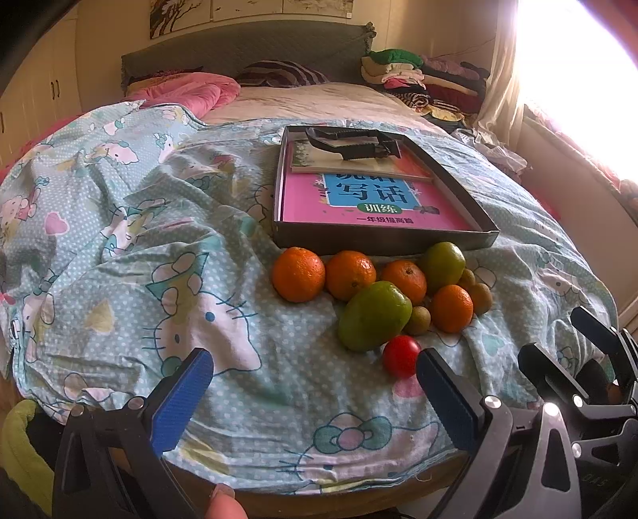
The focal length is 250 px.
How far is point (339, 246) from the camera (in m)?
0.198
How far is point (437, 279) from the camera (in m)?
0.187
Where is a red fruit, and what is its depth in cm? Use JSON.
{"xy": [402, 352], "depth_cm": 14.4}
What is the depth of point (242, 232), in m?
0.194
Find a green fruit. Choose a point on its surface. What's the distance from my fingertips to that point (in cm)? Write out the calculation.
Where the fingertips would meet: pixel (316, 343), depth: about 13.1 cm
Green fruit: pixel (375, 316), depth: about 15.0 cm
Forward = object depth - fingertip depth = 15.0 - 13.1 = 1.9 cm
Right of the fingertips: about 3.7 cm
Down from the fingertips: about -1.2 cm
Total distance = sqrt(forward^2 + right^2 + down^2) = sqrt(1.9^2 + 3.7^2 + (-1.2)^2) = 4.3 cm
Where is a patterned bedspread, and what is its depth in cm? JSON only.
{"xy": [140, 253], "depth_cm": 17.7}
